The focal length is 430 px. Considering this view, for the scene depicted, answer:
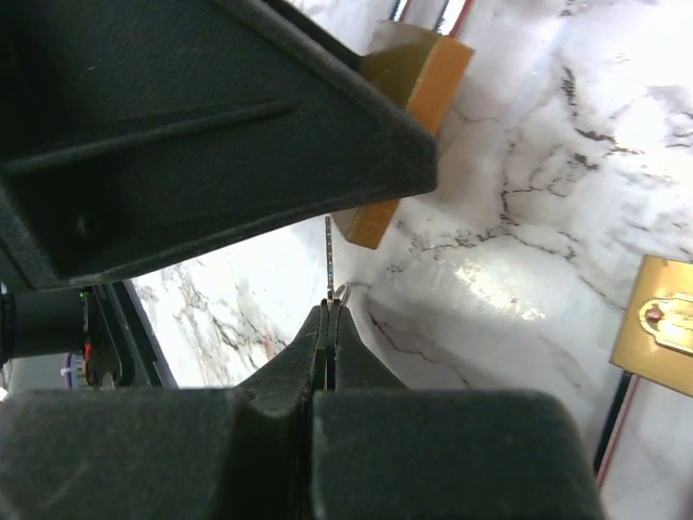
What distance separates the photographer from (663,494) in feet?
0.315

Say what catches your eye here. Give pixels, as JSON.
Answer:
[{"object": "small key", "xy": [328, 260]}]

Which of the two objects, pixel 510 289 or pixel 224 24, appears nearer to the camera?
pixel 224 24

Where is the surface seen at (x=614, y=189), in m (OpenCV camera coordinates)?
(0.066, -0.018, 0.104)

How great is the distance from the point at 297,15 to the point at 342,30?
1.87 inches

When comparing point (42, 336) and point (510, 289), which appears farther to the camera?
point (42, 336)

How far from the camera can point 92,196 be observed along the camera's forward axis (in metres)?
0.081

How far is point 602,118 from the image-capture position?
106mm

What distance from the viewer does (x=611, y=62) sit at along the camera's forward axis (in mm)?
105

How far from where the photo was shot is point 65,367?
452 mm

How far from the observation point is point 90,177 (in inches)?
3.14

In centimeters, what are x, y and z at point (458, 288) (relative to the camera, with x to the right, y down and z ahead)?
(3.4, 0.8, 13.4)

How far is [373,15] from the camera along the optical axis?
0.162m

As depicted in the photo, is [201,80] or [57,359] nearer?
[201,80]

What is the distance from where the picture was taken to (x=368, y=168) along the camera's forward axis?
9.0cm

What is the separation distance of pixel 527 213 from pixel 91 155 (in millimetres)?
106

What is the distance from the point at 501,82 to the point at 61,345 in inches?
15.88
